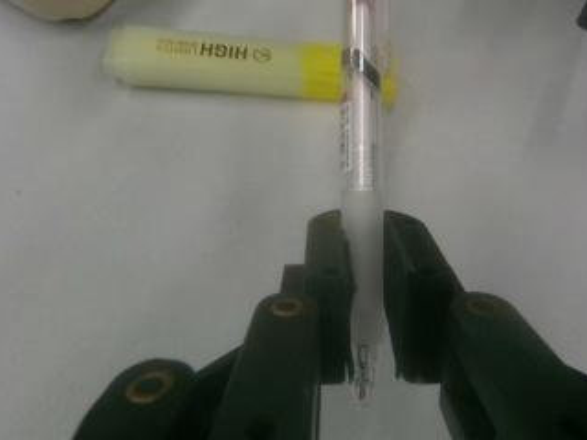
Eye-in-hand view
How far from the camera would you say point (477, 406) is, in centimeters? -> 5.9cm
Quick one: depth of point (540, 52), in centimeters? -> 19.2cm
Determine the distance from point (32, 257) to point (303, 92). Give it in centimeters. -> 12.1cm
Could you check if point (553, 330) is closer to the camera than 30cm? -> yep
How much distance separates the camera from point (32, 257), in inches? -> 6.0in
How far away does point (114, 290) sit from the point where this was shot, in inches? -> 5.8in
